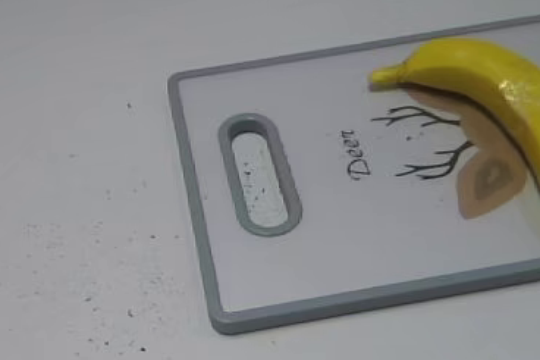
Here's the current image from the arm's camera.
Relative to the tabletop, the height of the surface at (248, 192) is 0 cm.
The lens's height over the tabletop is 34 cm.
